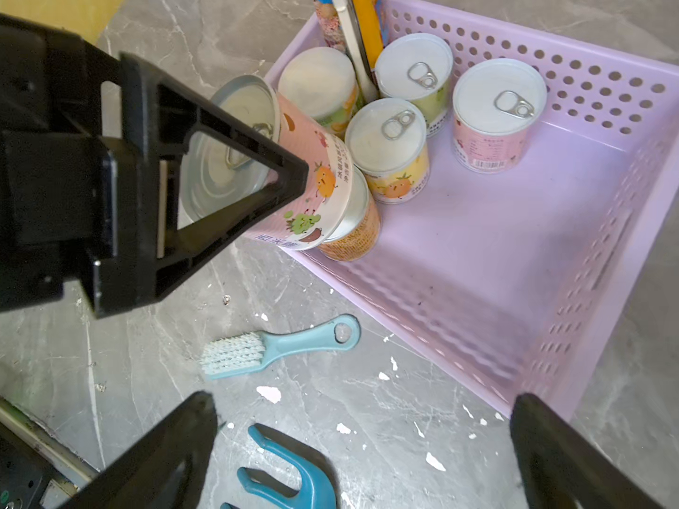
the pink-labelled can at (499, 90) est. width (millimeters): 69
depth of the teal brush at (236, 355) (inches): 12
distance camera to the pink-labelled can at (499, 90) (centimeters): 28
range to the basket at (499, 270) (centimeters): 29
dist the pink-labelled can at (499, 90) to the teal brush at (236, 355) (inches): 13
